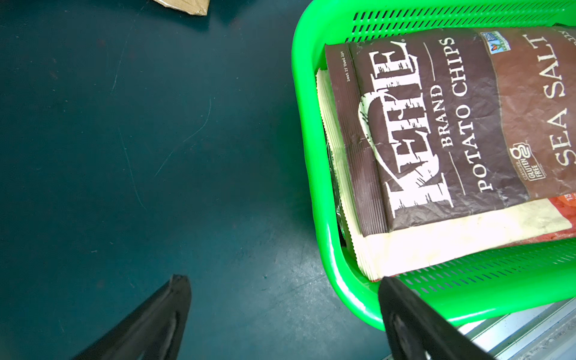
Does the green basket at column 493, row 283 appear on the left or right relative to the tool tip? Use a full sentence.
With the gripper as reference, the green basket sits to the right.
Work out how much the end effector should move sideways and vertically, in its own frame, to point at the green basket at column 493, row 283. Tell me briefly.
Shift 16.8 cm right and 5.8 cm down.
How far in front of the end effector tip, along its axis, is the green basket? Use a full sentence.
The approach depth from the fingertips to the green basket is about 4.5 cm.
